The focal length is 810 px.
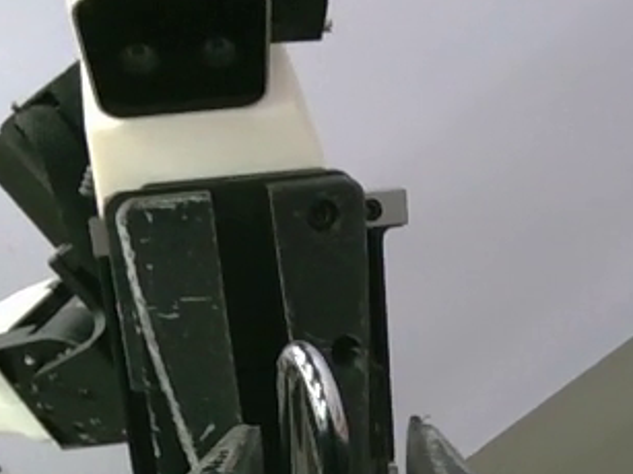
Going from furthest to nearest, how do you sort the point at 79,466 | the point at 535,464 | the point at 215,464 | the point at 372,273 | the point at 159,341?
the point at 79,466
the point at 535,464
the point at 372,273
the point at 159,341
the point at 215,464

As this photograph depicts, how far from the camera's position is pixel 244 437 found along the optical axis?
5.25 inches

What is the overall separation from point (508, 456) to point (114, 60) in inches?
25.81

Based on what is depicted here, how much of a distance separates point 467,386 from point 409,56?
334mm

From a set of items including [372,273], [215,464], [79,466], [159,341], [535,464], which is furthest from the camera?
[79,466]

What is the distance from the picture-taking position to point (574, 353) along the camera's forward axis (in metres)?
0.84

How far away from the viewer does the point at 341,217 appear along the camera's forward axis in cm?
18.7

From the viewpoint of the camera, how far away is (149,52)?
0.19m

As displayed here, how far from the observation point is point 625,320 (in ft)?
2.75

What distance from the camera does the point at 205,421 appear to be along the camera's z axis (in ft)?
0.57

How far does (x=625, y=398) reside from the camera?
714mm

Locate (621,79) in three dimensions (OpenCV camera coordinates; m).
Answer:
(0.297, -0.152, 0.791)

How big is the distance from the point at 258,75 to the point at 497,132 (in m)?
0.62

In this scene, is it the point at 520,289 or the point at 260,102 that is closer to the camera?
the point at 260,102

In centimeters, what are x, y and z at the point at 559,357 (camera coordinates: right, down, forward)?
(25.8, 12.8, 83.5)

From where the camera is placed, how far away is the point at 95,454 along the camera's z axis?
0.78 metres

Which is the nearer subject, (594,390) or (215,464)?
(215,464)

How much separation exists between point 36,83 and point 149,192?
57.7cm

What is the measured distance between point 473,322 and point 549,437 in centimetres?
14.3

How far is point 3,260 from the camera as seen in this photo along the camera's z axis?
0.74m

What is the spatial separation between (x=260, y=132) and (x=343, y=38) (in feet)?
1.84

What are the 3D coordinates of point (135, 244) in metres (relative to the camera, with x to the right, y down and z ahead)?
(-0.039, 0.002, 0.179)
